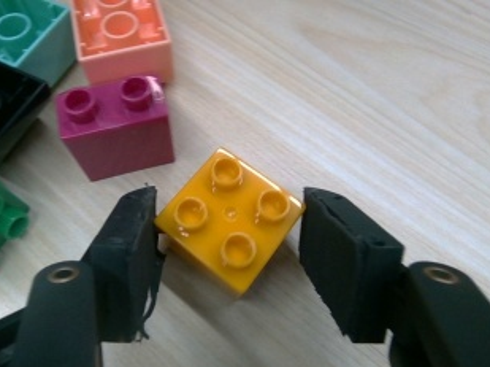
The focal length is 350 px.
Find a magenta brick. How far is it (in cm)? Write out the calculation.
Pixel: (111, 115)
Endpoints: (62, 138), (166, 118)
Size in the image = √((166 - 62)² + (138 - 118)²) = 106 px
True size ≈ 3.0 cm
Depth = focal length × true size / size in the image = 350 × 3.0 / 106 = 9.9 cm
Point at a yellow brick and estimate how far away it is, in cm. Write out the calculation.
Pixel: (229, 218)
Endpoints: (183, 188), (273, 251)
Size in the image = √((273 - 183)² + (251 - 188)²) = 110 px
True size ≈ 2.7 cm
Depth = focal length × true size / size in the image = 350 × 2.7 / 110 = 8.6 cm
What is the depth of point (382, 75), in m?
0.142
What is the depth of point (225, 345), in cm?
10.2
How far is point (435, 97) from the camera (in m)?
0.137
